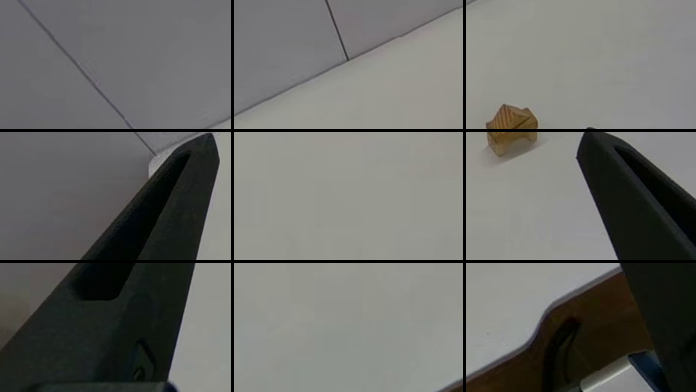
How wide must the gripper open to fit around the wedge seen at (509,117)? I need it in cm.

6.7 centimeters.

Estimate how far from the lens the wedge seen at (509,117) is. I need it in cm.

63.0 centimeters.

